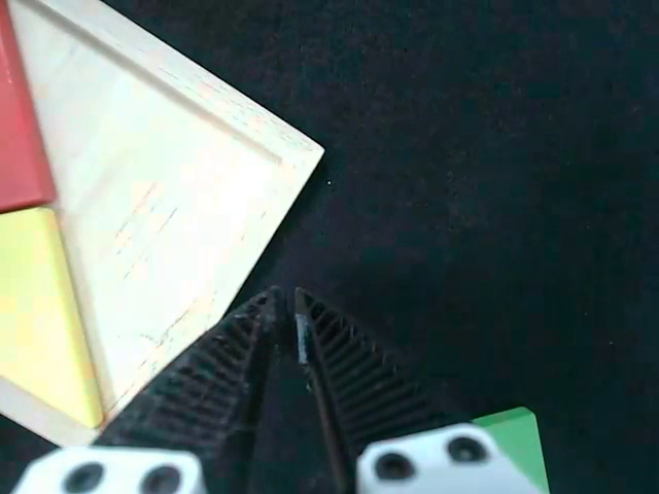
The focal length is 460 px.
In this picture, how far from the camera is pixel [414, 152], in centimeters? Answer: roughly 16.3 centimeters
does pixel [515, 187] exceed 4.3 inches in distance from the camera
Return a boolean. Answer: true
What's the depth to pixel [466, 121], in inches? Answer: roughly 6.5 inches
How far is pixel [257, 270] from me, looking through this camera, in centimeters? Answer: roughly 16.0 centimeters
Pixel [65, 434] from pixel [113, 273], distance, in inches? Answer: roughly 2.1 inches
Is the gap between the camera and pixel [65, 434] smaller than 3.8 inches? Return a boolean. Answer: false
